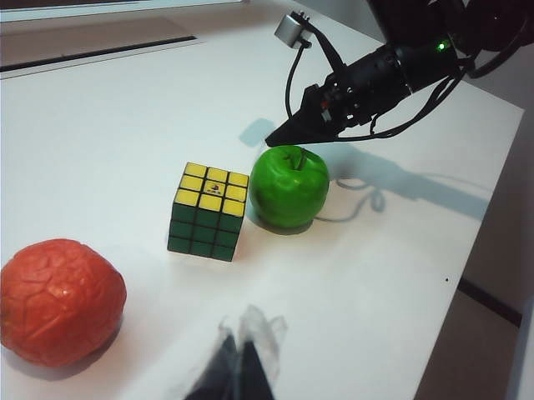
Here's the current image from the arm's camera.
### Moving forward 50 centimeters along where it's aimed, does the hand stay short of the cube?
No.

### Would the gripper have to move left or right to meet the cube?
For the cube, it's left.

### Can you tell me the distance from the gripper's fingers to the apple located at (289, 181)? Give it in cm. A rough figure will do.
26 centimeters.

### Is the orange less than 40 centimeters away from the gripper tips or not?
Yes.

